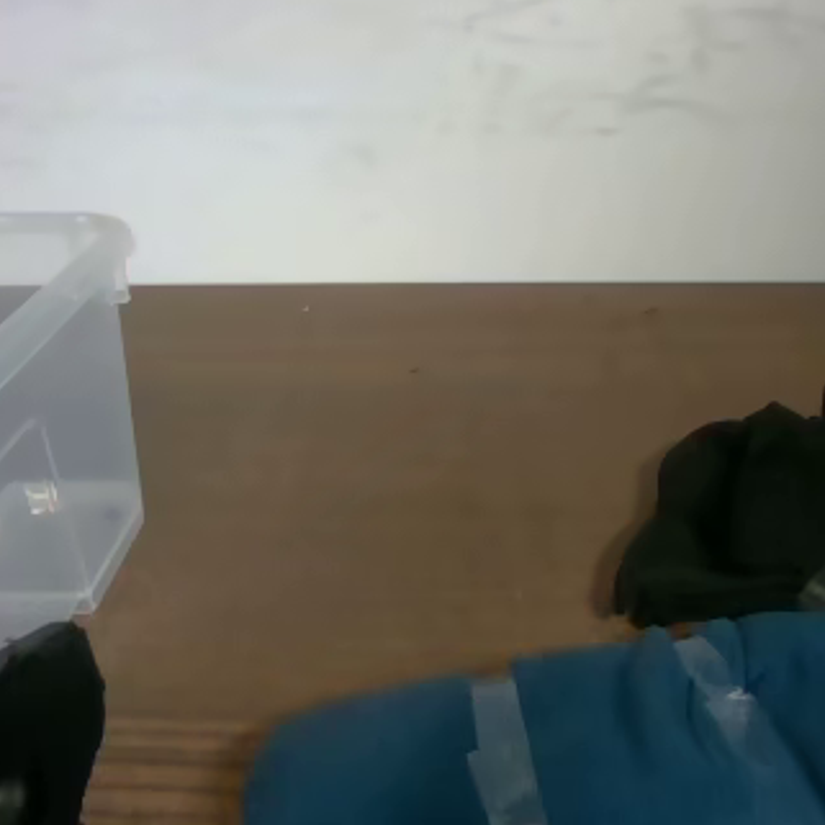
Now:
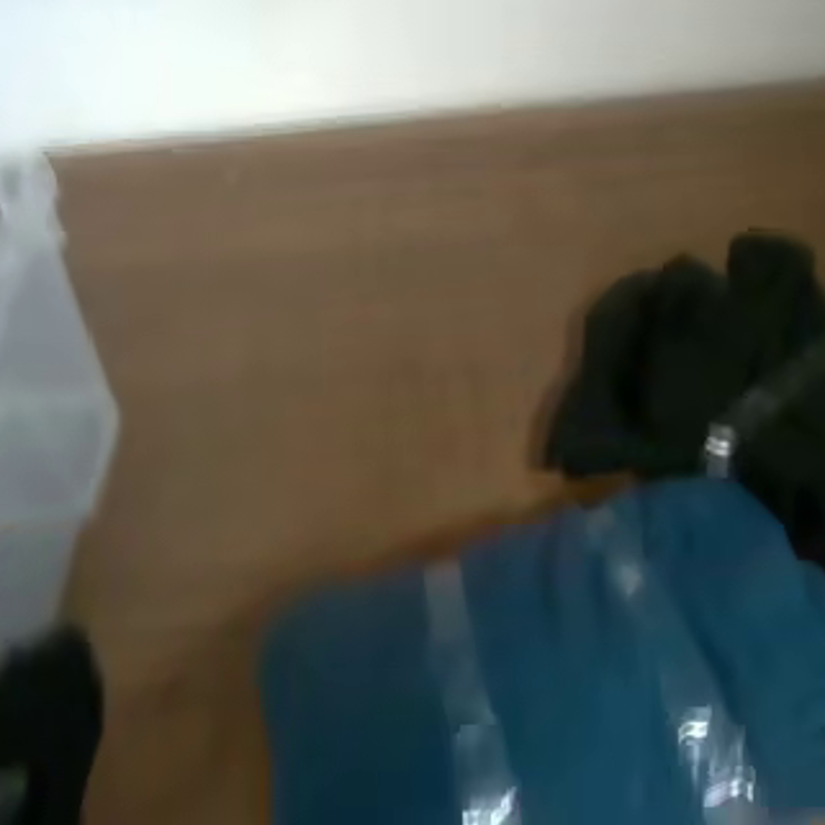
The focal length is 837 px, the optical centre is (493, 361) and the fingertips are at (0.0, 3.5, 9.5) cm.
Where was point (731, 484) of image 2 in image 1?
out of view
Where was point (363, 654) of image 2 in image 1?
[386, 763]
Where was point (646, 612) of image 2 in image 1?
[750, 750]
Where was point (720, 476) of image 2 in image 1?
out of view
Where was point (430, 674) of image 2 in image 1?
[471, 791]
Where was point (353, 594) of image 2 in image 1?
[380, 702]
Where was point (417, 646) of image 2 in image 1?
[457, 758]
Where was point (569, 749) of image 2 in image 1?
out of view
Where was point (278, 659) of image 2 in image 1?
[273, 766]
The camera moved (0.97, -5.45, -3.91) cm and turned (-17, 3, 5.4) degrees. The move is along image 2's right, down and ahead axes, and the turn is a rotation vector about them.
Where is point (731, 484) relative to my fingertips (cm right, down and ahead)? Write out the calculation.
Match in image 1: out of view, so can't triangulate
Depth ≈ 30.6 cm
Right of the camera = (x - centre x) * depth / focal length = (731 - 493) * 30.6 / 837 = 8.7 cm
Down from the camera = (y - centre y) * depth / focal length = (484 - 361) * 30.6 / 837 = 4.5 cm
From the fingertips = (right, down, depth) - fingertips = (8.7, 4.5, 30.6) - (0.0, 3.5, 9.5) = (8.7, 1.0, 21.1) cm
Is that point where the fingertips would close? no
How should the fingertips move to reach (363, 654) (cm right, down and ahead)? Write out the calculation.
Match in image 1: (386, 763)
Lens distortion: small
Without the rotation = (386, 763) rotated by (17, -3, -5.4) degrees = (377, 500)
Shift in y = 500 - 654 = -154 px
Pixels from centre = 500 - 361 = 139 px
Depth = (focal length * move down - pixels from centre * move ahead) / shift = (837 * (-5.45) - 139 * (-3.91)) / (-154) = (-4561.65 - (-543.49)) / (-154) = -4018.16 / (-154) = 26.1 cm
Right of the camera = (x - centre x) * depth / focal length = (363 - 493) * 26.1 / 837 = -4.1 cm
Down from the camera = (y - centre y) * depth / focal length = (654 - 361) * 26.1 / 837 = 9.1 cm
From the fingertips = (right, down, depth) - fingertips = (-4.1, 9.1, 26.1) - (0.0, 3.5, 9.5) = (-4.1, 5.6, 16.6) cm
Is that point where the fingertips would close? no
